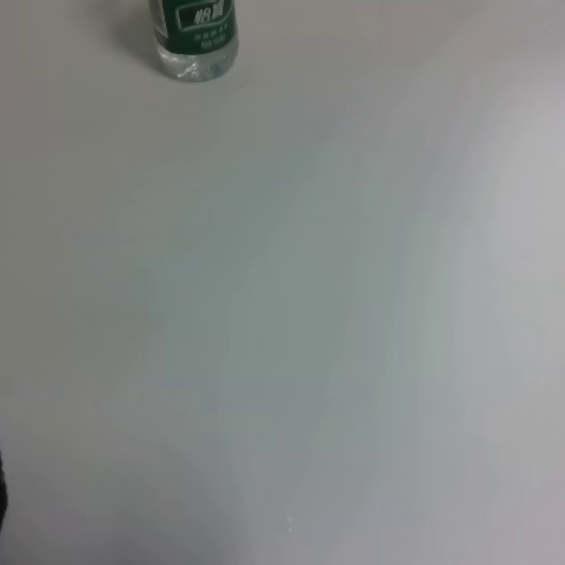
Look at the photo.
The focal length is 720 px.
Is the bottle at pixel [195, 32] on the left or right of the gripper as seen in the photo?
Left.

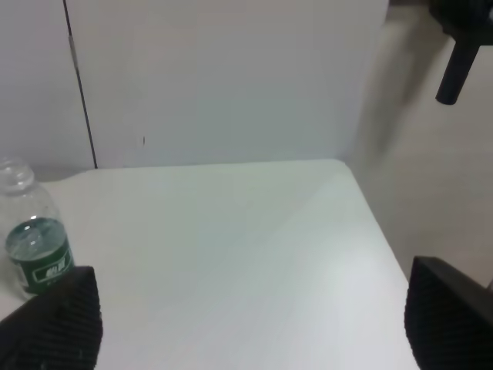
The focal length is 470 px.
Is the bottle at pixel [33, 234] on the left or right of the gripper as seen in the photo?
Left.

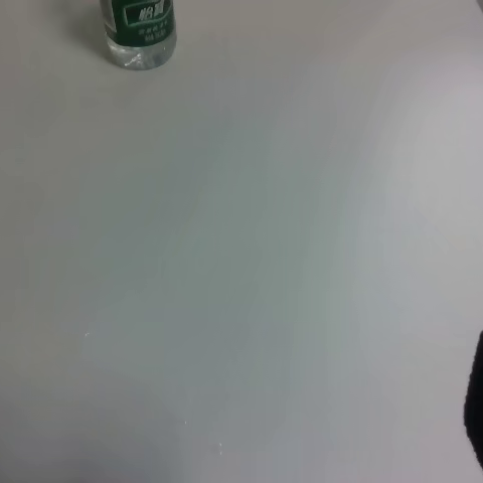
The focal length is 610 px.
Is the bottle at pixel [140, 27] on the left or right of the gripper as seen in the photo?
Left.

